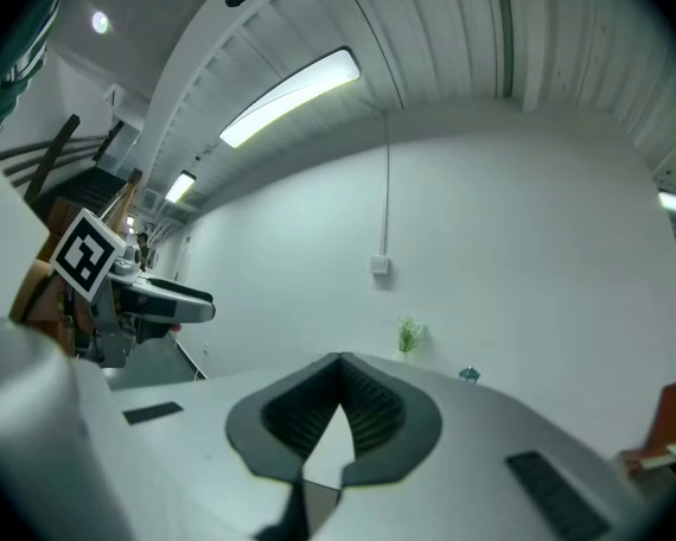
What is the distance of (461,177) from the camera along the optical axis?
2.457 ft

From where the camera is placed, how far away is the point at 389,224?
35.60 inches

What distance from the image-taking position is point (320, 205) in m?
1.198

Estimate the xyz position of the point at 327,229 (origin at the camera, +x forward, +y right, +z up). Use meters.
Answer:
(1.112, -0.065, 0.259)

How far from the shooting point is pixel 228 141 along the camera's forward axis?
1152 millimetres

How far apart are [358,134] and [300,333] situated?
1516 mm

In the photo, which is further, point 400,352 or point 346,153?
point 346,153

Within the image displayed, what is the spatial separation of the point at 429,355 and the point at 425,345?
4.6 centimetres

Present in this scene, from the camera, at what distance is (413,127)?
96.4 centimetres

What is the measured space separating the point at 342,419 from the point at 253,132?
1765 mm

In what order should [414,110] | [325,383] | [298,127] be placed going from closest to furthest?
[325,383]
[414,110]
[298,127]

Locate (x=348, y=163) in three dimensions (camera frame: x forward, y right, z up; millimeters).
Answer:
(1171, 70, 779)

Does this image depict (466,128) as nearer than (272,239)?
Yes

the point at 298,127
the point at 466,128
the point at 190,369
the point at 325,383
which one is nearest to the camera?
the point at 325,383

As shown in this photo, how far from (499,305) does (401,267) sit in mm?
466

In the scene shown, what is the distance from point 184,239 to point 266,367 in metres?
3.536

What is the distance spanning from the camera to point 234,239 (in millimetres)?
1753

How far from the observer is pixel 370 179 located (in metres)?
1.036

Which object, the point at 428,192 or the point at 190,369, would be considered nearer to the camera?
the point at 428,192

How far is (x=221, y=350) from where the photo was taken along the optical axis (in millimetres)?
1455

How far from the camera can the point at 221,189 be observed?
2497 millimetres

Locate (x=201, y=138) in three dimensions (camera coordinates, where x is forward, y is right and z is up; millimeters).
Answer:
(1445, -1565, 1474)

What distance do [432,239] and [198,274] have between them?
107.42 inches
